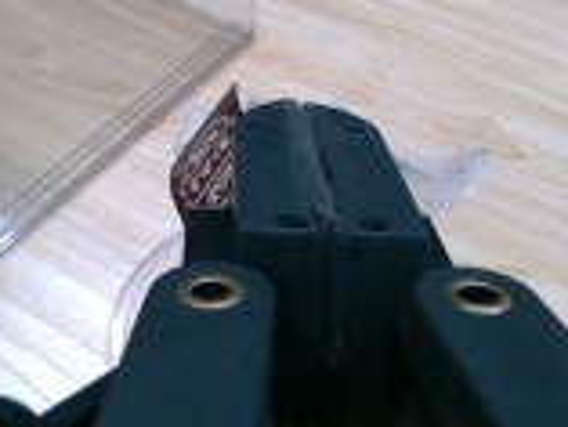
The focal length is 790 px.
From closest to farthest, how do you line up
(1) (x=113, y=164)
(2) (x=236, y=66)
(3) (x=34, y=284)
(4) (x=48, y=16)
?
(4) (x=48, y=16) → (3) (x=34, y=284) → (1) (x=113, y=164) → (2) (x=236, y=66)

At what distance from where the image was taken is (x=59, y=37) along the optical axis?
9.93 inches

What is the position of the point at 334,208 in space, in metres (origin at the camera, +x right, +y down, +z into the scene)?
(0.006, -0.001, 0.090)

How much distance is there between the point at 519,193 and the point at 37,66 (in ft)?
0.643

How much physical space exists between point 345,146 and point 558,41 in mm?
334

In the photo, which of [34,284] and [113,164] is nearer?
[34,284]

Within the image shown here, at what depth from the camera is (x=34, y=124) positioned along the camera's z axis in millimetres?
261

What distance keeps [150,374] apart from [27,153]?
0.713ft

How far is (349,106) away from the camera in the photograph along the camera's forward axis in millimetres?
354

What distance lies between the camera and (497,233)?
31.0 centimetres

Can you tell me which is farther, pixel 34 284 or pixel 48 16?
pixel 34 284

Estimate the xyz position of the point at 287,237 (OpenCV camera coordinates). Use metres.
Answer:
(0.000, 0.002, 0.084)

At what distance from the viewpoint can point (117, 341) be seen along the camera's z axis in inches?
10.19

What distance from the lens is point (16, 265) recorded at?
0.901 ft

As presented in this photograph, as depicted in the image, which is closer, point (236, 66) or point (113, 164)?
point (113, 164)

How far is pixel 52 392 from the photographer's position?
0.244 metres

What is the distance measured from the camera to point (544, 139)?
35.1 centimetres

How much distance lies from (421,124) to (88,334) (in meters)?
0.173

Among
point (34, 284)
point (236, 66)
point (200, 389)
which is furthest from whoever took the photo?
point (236, 66)

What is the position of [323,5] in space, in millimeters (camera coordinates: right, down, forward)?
(21, -110, 409)

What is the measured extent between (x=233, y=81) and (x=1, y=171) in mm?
132

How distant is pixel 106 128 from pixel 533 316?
0.248 meters

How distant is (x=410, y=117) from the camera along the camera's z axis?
0.352 metres
